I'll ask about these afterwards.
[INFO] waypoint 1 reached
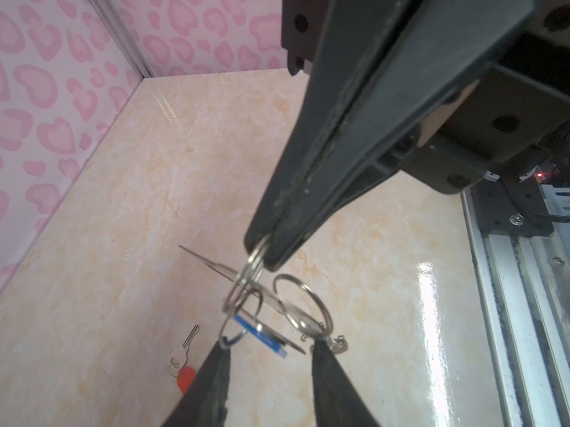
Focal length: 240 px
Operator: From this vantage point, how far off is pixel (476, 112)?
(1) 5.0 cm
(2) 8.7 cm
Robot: 2
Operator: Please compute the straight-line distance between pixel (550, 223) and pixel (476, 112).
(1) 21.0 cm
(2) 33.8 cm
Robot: 2
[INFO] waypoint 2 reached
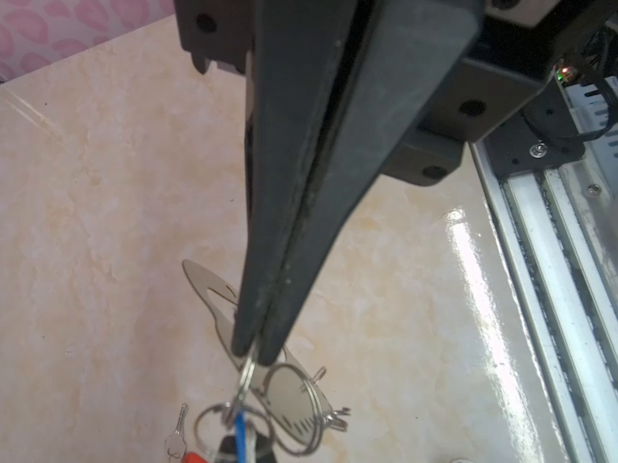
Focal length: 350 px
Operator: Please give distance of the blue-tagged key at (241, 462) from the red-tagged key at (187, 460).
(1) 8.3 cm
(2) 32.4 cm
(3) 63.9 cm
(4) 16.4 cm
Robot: 2
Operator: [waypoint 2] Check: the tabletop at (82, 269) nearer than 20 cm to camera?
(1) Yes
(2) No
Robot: 2
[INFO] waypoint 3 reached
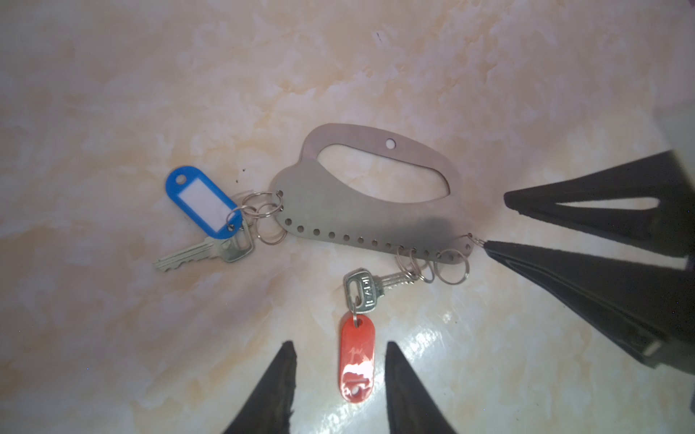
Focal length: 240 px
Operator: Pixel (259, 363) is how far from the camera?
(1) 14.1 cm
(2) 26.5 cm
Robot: 1
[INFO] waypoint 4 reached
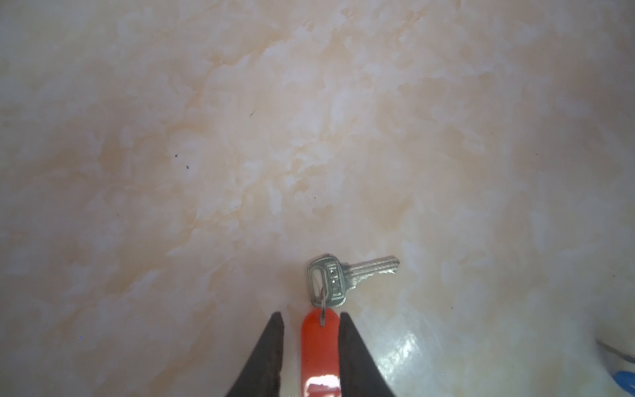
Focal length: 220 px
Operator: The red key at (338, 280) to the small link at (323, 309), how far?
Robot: 1.6 cm
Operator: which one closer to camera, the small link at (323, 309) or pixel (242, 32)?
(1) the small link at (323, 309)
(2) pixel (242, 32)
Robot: 1
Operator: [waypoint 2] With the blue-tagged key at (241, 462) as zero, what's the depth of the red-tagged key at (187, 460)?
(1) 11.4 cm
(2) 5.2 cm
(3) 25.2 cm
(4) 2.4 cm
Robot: 3
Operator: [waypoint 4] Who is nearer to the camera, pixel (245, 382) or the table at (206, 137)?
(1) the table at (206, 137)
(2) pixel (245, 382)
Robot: 2
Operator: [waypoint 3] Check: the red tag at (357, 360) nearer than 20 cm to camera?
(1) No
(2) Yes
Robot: 2
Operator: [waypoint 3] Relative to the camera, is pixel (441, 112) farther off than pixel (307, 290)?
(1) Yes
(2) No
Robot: 1
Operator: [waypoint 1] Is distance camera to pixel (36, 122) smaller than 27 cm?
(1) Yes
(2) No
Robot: 2
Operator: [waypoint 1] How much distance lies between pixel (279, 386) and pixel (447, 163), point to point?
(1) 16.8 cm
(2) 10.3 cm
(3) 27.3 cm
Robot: 3
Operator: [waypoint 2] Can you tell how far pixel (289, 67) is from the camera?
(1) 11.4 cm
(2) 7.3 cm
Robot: 2
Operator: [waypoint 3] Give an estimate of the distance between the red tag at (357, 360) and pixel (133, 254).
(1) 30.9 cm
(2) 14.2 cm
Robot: 2
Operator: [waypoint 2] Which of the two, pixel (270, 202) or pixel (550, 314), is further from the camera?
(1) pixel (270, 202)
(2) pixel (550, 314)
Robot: 2
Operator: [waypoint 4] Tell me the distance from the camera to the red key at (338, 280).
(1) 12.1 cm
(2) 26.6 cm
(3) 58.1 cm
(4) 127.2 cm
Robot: 1
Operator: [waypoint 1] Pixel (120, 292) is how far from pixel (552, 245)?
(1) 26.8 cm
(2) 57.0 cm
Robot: 2
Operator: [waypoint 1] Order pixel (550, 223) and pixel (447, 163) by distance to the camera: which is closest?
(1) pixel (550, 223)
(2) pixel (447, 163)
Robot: 2
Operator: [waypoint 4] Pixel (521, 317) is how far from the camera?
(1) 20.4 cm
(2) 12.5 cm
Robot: 2
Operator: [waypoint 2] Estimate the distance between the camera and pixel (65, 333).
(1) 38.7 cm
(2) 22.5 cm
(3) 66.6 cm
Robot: 1
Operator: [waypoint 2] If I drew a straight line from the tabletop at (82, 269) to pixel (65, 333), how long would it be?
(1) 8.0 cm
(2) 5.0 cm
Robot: 1
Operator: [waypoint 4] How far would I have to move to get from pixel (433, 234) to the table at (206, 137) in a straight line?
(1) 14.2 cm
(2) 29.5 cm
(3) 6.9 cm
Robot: 1
